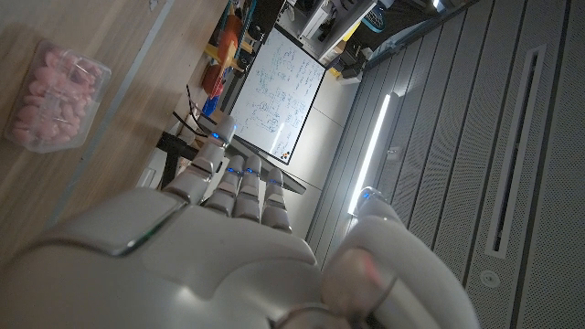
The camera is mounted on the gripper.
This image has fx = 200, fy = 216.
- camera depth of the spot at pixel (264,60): 2.0 meters.
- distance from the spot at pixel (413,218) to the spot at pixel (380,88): 1.4 meters.
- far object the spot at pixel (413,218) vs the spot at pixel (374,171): The spot at pixel (374,171).
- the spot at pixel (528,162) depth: 1.0 meters.
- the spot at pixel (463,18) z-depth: 1.7 meters.
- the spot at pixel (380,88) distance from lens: 2.3 meters.
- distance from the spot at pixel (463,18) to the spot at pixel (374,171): 1.4 meters.
